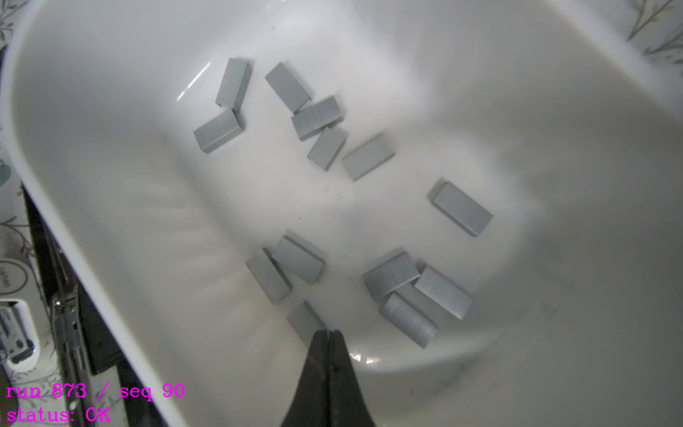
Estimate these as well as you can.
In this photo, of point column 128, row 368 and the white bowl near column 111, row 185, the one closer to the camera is the white bowl near column 111, row 185.
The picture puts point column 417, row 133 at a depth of 12.8 centimeters.
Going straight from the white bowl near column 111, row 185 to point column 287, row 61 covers 10.7 centimeters.
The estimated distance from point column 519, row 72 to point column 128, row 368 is 22.6 centimeters.
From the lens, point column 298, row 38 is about 14.0 centimeters away.
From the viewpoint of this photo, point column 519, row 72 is 9.0 centimeters away.
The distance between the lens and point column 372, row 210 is 13.0 centimeters.
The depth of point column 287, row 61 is 14.1 centimeters.
